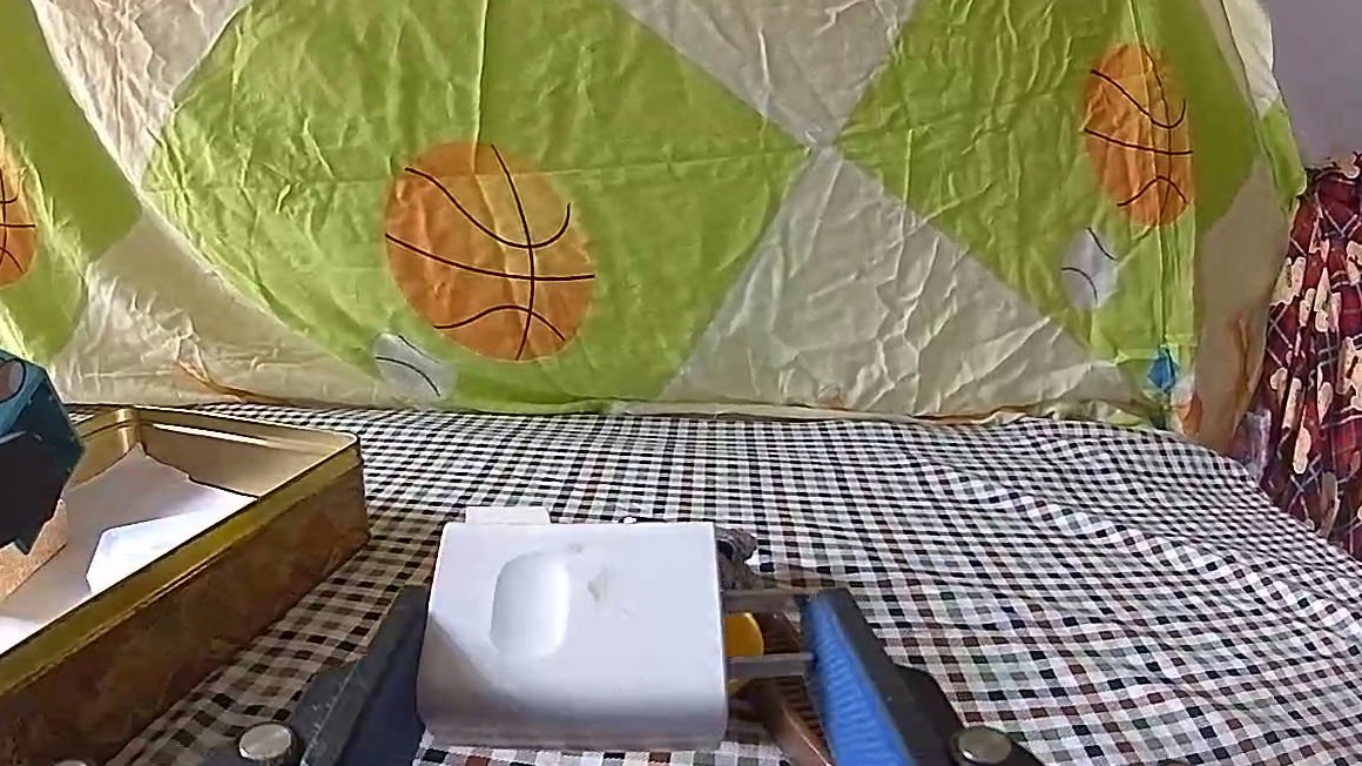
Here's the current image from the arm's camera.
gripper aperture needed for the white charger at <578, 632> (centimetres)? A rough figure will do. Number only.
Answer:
5
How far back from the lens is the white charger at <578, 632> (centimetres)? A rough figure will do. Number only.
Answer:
10
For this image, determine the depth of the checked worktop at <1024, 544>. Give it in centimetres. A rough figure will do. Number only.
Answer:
34
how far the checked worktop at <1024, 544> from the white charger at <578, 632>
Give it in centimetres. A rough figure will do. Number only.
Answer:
33
